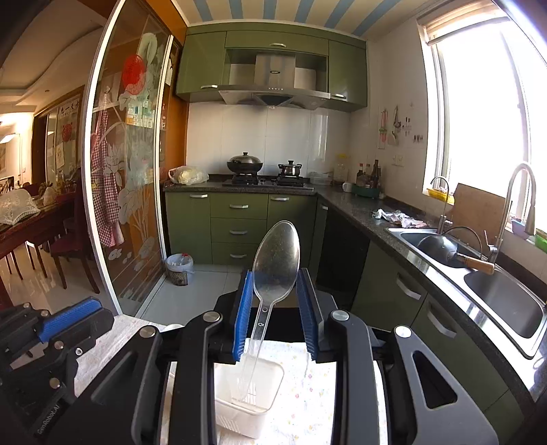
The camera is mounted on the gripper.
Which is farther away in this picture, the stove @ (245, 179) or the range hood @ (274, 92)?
The stove.
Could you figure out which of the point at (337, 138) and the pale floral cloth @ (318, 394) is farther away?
The point at (337, 138).
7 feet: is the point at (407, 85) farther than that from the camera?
No.
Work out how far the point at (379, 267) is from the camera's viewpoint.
2.5 feet.
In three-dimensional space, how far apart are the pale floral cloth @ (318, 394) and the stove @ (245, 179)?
5.7 feet.
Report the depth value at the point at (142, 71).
3.0 feet.
